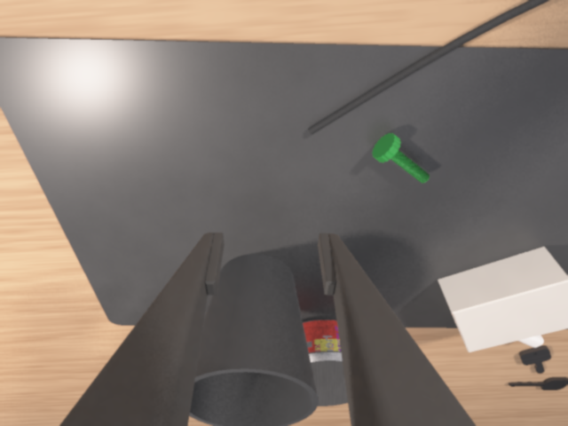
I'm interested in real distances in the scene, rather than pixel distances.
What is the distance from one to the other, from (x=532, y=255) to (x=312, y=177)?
15.5 centimetres

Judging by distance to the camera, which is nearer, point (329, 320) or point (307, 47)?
point (307, 47)

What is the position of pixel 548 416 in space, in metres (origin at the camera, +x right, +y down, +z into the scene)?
(0.302, 0.233, 0.409)

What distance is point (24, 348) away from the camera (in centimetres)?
31.1

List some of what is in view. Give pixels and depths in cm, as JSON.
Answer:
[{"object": "cup", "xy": [254, 343], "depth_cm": 17.6}, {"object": "box", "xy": [508, 299], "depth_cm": 22.0}, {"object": "bolt", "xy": [391, 152], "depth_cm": 17.0}, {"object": "key", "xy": [535, 357], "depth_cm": 31.7}]

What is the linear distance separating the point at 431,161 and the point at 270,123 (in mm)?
88

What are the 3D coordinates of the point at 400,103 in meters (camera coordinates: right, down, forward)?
(0.055, -0.052, 0.169)

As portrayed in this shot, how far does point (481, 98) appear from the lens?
16.8 cm

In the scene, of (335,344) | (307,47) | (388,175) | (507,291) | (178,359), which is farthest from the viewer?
(335,344)

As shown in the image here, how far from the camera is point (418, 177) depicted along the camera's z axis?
185 mm

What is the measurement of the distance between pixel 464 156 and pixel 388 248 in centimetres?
7.4

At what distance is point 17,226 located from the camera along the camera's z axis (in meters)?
0.22

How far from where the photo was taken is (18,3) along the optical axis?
14.4 centimetres

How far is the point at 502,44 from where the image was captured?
15.5 centimetres

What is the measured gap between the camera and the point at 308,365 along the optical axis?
0.19 m

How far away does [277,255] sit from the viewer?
235 millimetres

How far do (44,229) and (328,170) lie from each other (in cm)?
17.8

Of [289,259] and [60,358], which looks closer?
[289,259]
